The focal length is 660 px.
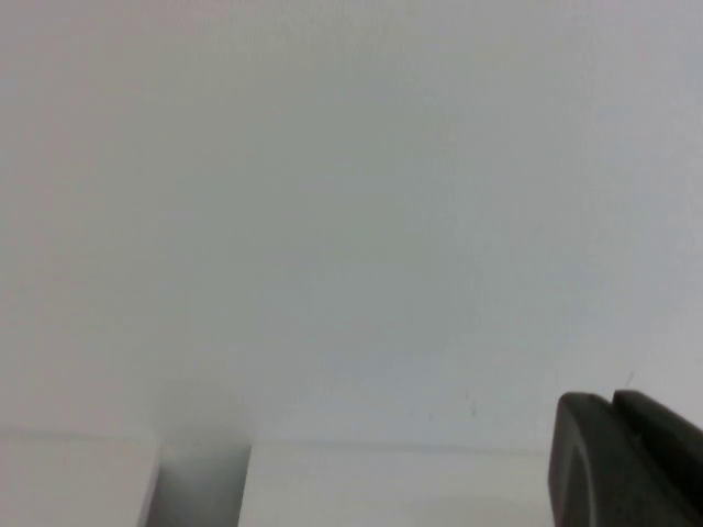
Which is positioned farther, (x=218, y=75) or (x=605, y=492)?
(x=218, y=75)

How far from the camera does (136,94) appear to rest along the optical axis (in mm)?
508

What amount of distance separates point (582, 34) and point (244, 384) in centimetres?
40.8

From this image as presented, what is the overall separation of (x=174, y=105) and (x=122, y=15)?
0.07 metres

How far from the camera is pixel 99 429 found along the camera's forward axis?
0.62 meters

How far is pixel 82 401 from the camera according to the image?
610mm

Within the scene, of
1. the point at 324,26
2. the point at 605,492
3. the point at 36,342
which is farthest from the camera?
the point at 36,342

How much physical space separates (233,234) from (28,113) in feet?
0.58

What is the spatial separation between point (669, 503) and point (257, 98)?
47.6 cm

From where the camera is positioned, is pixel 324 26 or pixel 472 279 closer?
pixel 324 26

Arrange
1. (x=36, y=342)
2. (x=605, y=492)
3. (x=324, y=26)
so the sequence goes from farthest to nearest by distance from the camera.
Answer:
(x=36, y=342) > (x=324, y=26) > (x=605, y=492)

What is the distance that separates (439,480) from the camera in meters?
0.64

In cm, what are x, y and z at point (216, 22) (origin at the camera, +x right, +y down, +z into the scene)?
(-9.6, -18.4, 49.1)

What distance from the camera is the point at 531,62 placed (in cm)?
51.2

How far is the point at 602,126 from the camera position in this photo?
1.748ft

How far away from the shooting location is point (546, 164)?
543mm

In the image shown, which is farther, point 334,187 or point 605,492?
point 334,187

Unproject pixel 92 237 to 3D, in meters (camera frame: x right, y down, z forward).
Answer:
(-0.209, -0.029, 0.549)

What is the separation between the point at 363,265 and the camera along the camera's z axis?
0.57 metres

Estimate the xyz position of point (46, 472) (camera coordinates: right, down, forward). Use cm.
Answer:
(-27.6, 18.4, 61.5)

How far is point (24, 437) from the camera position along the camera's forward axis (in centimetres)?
62.5

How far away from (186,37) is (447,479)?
1.491 feet

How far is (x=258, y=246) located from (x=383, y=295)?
0.386 ft
